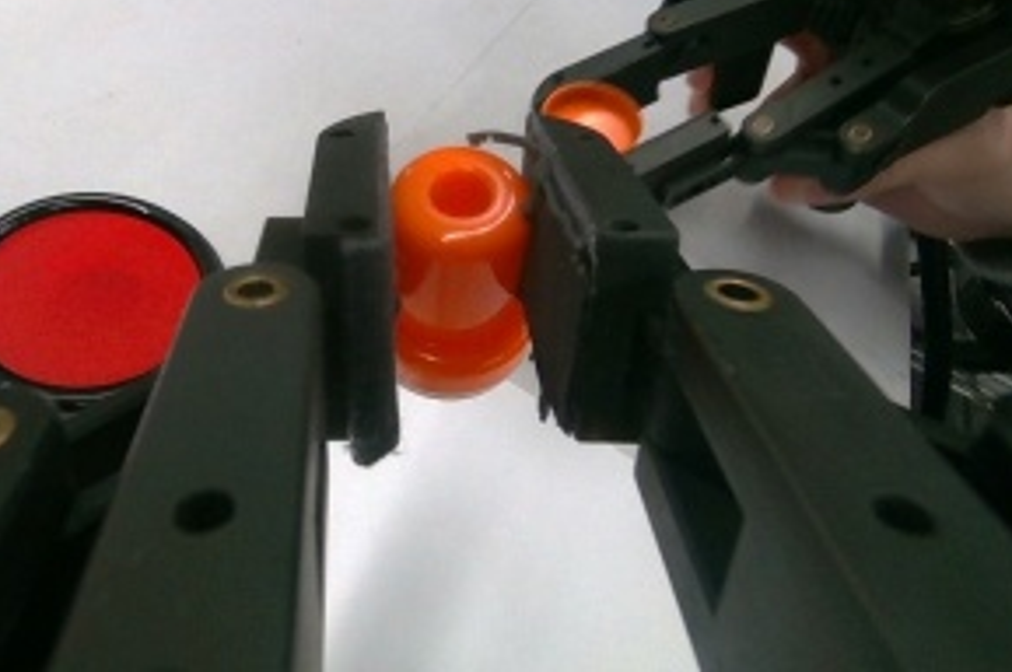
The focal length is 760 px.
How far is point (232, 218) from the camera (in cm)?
23.5
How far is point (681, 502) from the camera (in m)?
0.076
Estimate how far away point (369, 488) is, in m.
0.187
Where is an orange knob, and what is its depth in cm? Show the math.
Position in the image: (456, 190)
Edge pixels: (460, 148), (460, 393)
Size in pixels = 393 - 148 = 245 px
True size ≈ 3.5 cm
Distance = focal length × true size / size in pixels = 760 × 3.5 / 245 = 10.9 cm
